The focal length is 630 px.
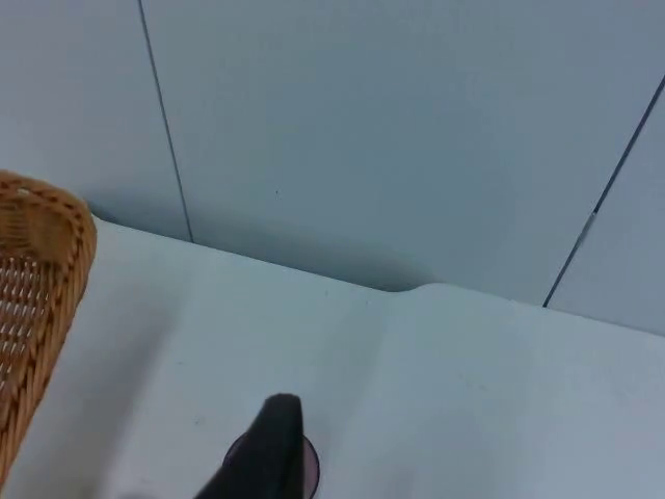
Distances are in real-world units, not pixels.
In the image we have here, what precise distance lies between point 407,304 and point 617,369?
0.709 feet

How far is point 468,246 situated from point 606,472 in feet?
0.787

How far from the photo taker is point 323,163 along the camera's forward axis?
1.982 feet

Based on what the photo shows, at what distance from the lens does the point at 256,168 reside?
63.6 cm

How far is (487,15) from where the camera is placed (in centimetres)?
44.8

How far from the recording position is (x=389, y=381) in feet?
2.018

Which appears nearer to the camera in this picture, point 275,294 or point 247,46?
point 247,46

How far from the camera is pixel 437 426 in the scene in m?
0.587

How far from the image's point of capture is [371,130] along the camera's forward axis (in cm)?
55.7

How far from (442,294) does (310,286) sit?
0.470 feet

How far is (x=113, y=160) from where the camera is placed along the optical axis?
2.259 ft

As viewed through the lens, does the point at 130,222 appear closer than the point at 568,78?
No

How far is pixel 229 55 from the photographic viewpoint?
53.7 centimetres

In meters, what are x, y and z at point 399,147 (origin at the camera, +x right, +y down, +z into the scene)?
(0.061, -0.107, 0.563)

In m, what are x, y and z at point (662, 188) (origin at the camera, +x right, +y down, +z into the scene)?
(0.270, -0.064, 0.522)

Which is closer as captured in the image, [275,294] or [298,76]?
[298,76]

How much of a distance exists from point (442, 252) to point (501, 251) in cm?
6.0
